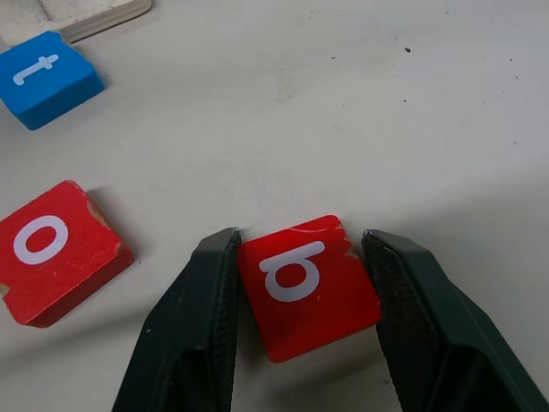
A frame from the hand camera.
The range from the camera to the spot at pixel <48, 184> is 112mm.
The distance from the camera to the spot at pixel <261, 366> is 94mm.
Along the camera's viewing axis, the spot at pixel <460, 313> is 64mm out.
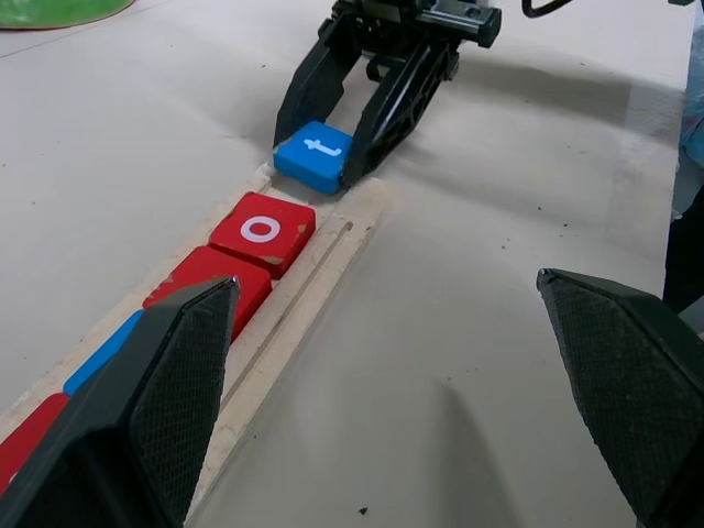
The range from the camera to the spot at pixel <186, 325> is 74mm.
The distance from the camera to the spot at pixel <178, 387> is 69mm.
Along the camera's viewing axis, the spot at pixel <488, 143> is 233mm out.
